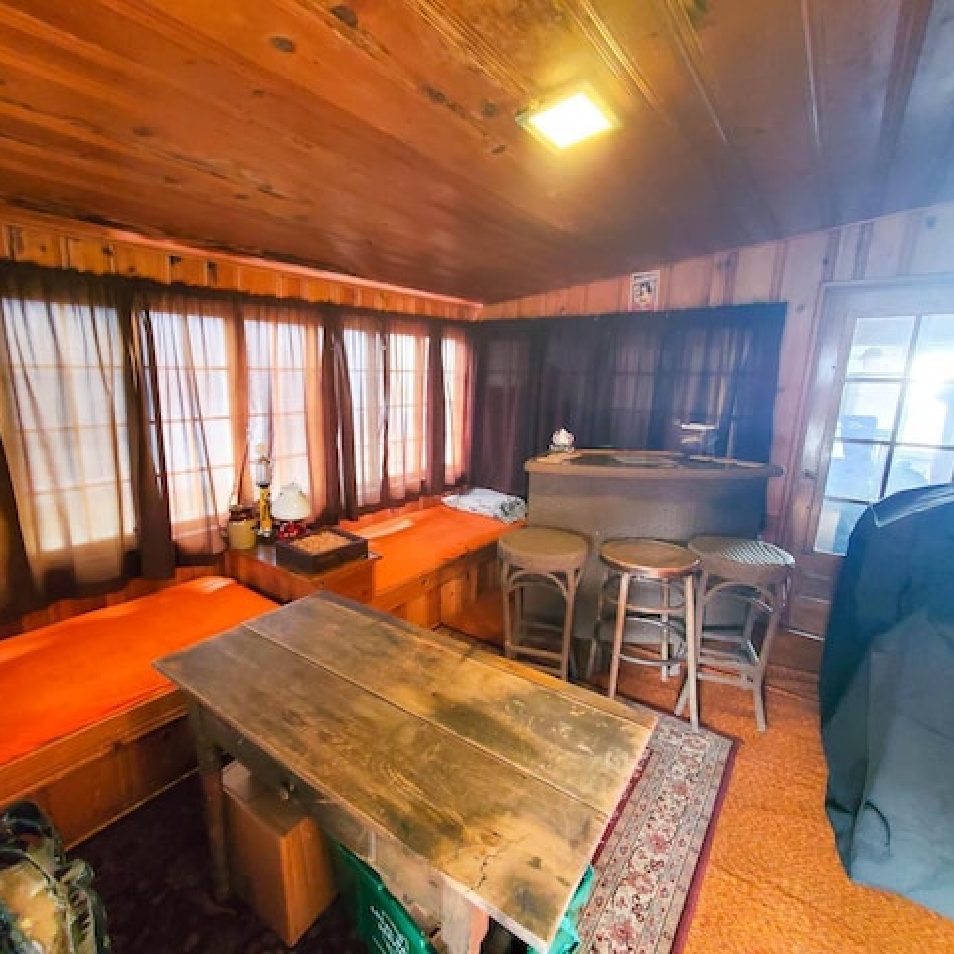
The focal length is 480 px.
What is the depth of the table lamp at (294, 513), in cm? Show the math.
Endpoints: (291, 482), (291, 538)
Actual span ~ 29.7 cm
Span in the image = 538 - 482 = 56 px
Depth = focal length * actual span / span in the image = 480 * 29.7 / 56 = 254.6 cm
